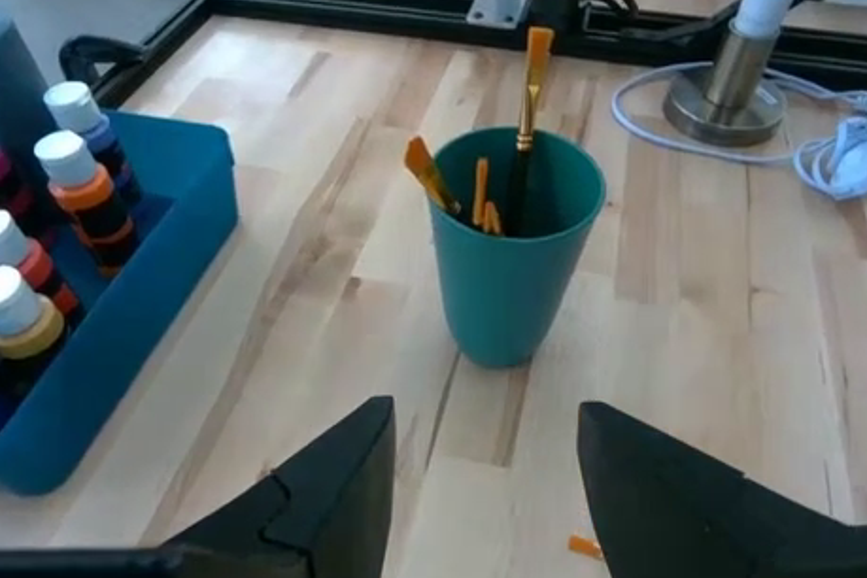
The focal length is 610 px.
**Question:** In a coordinate system for this image where y increases upward, would the cup get a lower y value than the paintbrush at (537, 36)?
**Answer:** yes

**Question:** If objects were handed over in order from the top of the image to the bottom, which of the paintbrush or the cup would be handed over last?
**Answer:** the cup

